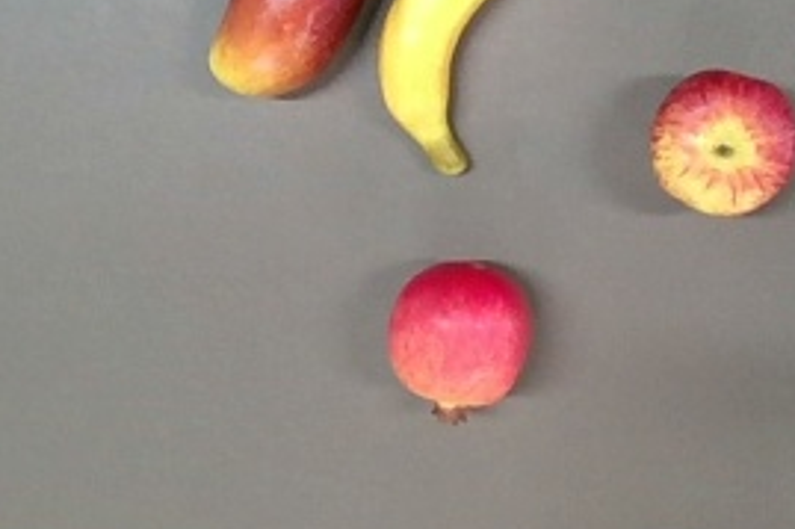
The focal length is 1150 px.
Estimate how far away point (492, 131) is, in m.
0.640
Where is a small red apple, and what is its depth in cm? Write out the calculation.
Location: (725, 134)
Opposite edges: (708, 210), (742, 75)
Size in pixels = √((742 − 708)² + (210 − 75)²) = 139 px
Actual size ≈ 6.8 cm
Depth = focal length × actual size / size in pixels = 1150 × 6.8 / 139 = 56.3 cm
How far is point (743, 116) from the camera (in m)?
0.559
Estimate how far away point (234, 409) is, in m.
0.686
